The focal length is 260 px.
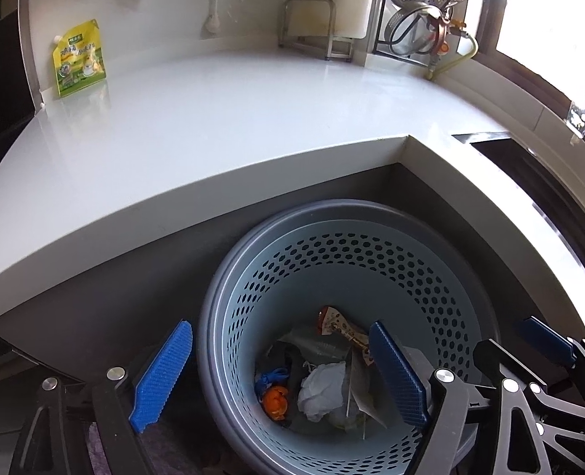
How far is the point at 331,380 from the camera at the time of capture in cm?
30.3

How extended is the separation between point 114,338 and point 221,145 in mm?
209

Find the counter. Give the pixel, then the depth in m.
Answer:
(218,123), 0.208 m

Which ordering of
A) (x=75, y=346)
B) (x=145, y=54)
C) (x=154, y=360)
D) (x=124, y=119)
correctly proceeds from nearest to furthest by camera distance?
1. (x=154, y=360)
2. (x=75, y=346)
3. (x=124, y=119)
4. (x=145, y=54)

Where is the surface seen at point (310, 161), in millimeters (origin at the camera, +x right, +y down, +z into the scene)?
(14, -59, 196)

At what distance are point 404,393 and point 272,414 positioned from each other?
0.29 metres

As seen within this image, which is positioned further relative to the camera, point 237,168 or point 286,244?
point 286,244

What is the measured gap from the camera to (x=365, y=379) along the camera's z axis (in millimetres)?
298

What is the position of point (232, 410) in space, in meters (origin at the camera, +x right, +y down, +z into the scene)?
(-0.036, 0.106, 0.129)

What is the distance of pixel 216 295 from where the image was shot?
0.574 feet

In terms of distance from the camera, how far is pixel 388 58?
1.705 feet

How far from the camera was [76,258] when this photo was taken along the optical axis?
127 millimetres

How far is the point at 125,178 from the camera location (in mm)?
148

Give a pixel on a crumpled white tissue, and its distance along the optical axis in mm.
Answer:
(321,386), 304 mm

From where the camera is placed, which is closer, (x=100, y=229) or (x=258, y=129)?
(x=100, y=229)

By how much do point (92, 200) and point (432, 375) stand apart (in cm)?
20.5

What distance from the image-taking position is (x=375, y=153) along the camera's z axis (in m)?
0.23

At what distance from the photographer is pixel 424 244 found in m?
0.26

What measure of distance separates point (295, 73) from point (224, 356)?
0.41m
